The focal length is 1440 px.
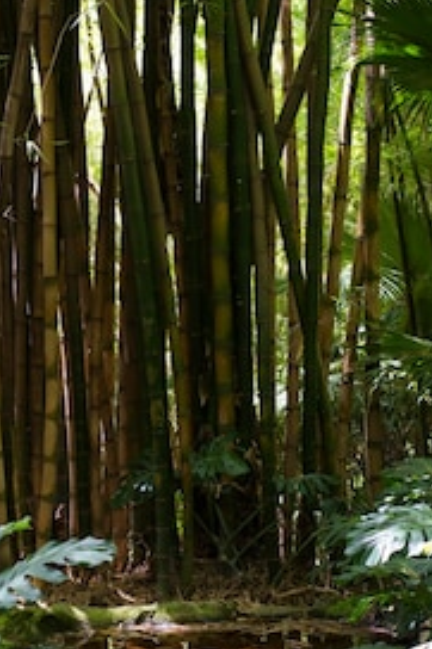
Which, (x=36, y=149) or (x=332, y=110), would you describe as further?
(x=332, y=110)

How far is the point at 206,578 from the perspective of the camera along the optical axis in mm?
3610

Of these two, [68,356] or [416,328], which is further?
[416,328]

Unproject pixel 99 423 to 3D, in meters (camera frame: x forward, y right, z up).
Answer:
(4.04, -0.33, -0.28)

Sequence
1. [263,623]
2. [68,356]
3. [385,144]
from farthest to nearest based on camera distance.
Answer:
[385,144]
[68,356]
[263,623]

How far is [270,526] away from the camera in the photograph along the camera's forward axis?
143 inches

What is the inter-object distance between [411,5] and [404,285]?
5.24 ft

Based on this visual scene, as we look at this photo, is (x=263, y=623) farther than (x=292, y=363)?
No

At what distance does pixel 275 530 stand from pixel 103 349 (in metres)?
0.73

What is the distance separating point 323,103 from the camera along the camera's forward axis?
3820 millimetres

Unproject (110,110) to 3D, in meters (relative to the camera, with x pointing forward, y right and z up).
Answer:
(3.55, -0.26, 0.52)

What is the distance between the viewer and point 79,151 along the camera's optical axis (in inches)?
150

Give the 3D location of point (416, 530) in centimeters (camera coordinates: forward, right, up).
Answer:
(243, 34, -35)

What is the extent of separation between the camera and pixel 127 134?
343 cm

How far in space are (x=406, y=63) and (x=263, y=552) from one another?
1292 millimetres

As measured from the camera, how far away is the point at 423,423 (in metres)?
4.94

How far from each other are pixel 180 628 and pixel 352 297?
142cm

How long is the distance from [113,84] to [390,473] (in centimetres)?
117

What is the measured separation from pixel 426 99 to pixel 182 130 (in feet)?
2.81

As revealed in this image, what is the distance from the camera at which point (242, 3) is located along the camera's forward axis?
362 cm

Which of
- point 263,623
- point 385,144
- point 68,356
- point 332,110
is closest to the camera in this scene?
point 263,623

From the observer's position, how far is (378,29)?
363 cm

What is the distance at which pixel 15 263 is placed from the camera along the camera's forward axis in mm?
3687
